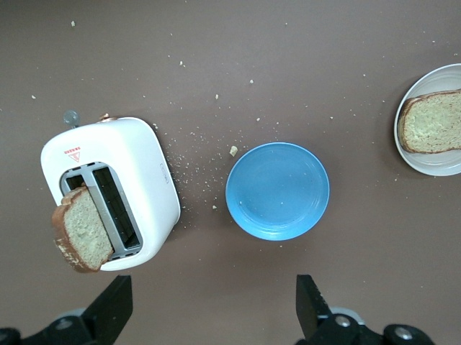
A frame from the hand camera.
Quick one: is the bread slice @ (82, 240) leftward of the tool tip? -> yes
Where does the blue plate @ (277, 187) sit relative to the end effector, in its frame, along all three axes, in cm? A rough figure will do. Don't use digits. -> right by ten centimetres / up by one centimetre / forward by thirty-nine centimetres
Looking down the gripper's axis, how far ahead of the tips is the toaster @ (112, 154), in cm? A rough figure will do. Don't use digits. -> twenty-two centimetres
Along the gripper's forward direction, how far do the fingertips have left to the bread slice @ (82, 240), in cm? A rough figure will do. Don't use digits. -> nineteen centimetres
With depth held fixed, what translation aligns the gripper with the toaster @ (112, 154), in cm? A rough figure will do. Don't use digits. -> left by fifteen centimetres / up by seven centimetres
